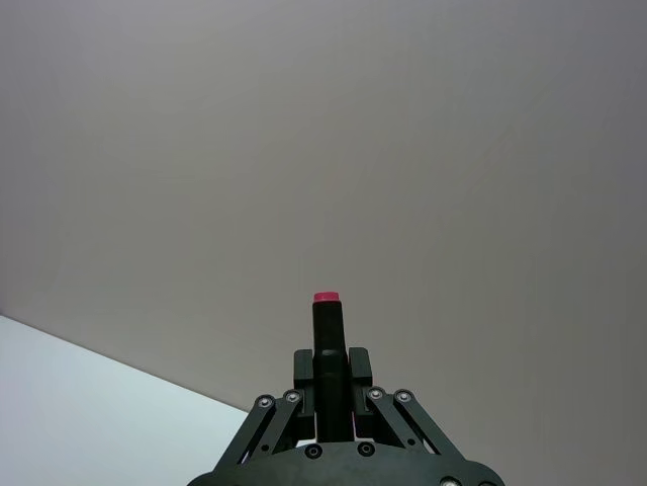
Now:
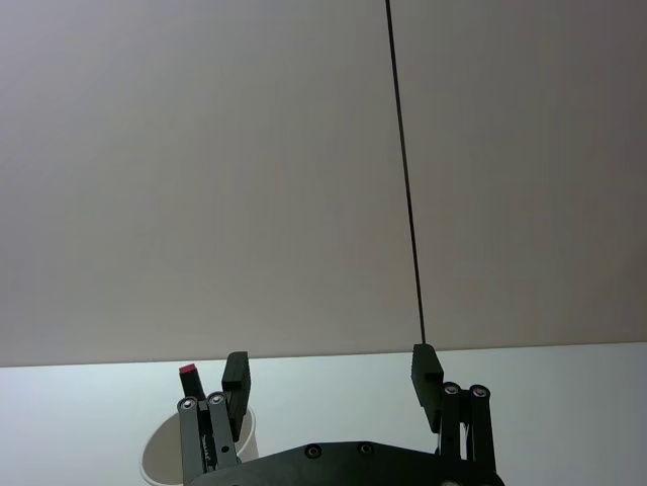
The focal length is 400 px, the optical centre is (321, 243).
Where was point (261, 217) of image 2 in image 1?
[443, 286]
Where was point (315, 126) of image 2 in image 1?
[580, 185]
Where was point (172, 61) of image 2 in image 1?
[394, 53]
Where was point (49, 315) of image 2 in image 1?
[145, 311]
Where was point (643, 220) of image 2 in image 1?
out of view
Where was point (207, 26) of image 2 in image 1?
[462, 15]
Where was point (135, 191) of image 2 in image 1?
[288, 205]
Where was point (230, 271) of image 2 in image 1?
[373, 340]
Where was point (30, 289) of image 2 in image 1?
[137, 276]
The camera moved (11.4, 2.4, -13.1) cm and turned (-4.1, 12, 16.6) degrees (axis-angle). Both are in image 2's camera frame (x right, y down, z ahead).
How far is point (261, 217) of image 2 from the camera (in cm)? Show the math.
Match in image 1: (443, 286)
Lens distortion: small
With the camera's turn undone = (443, 286) rotated by (4.1, -12, -16.6) degrees = (359, 233)
Parallax in x = 359 - 261 = 98 px
Pixels from centre = 359 - 321 = 38 px
Depth = (focal length * move right - pixels from centre * move ahead) / parallax = (400 * 11.4 - 38 * (-13.1)) / 98 = (4560 - (-497.8)) / 98 = 5057.8 / 98 = 51.6 cm
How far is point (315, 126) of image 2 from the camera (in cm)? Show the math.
Match in image 1: (580, 185)
Lens distortion: small
With the camera's turn undone = (580, 185) rotated by (4.1, -12, -16.6) degrees = (450, 108)
Parallax in x = 450 - 315 = 135 px
Pixels from centre = 450 - 321 = 129 px
Depth = (focal length * move right - pixels from centre * move ahead) / parallax = (400 * 11.4 - 129 * (-13.1)) / 135 = (4560 - (-1689.9)) / 135 = 6249.9 / 135 = 46.3 cm
